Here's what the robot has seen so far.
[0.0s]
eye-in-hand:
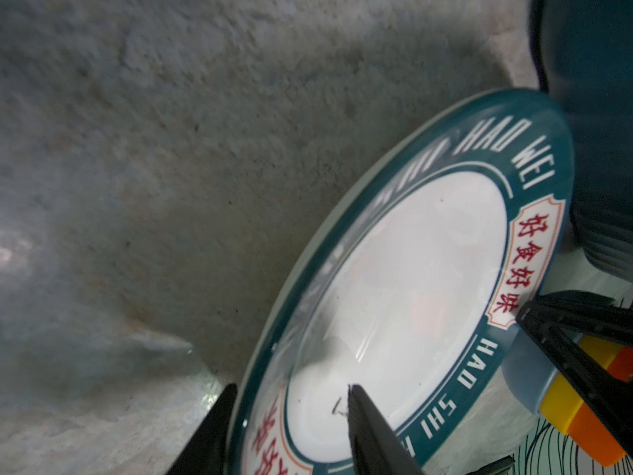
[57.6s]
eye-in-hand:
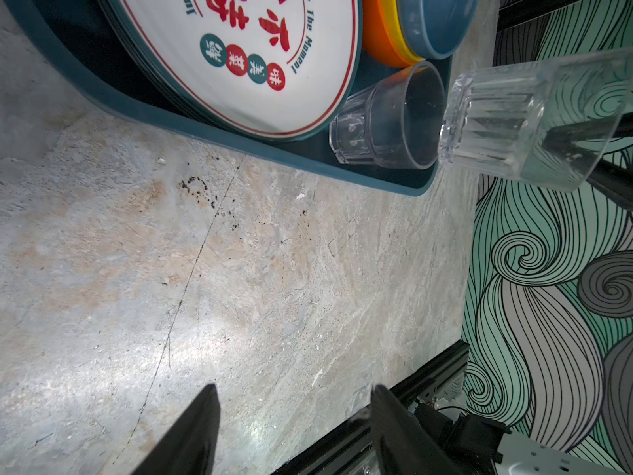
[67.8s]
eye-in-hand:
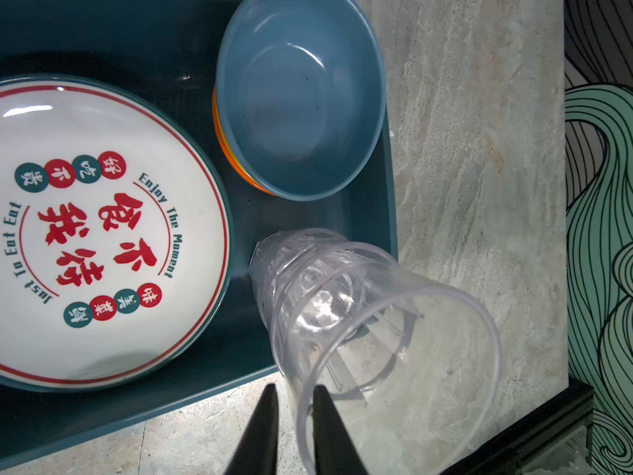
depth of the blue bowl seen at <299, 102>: 20.2 centimetres
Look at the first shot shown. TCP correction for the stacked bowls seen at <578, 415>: 21.4 centimetres to the right, then 10.7 centimetres down
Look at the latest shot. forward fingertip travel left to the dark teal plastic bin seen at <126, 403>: 6.1 centimetres
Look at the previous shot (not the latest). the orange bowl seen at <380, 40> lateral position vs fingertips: 8.5 centimetres to the right
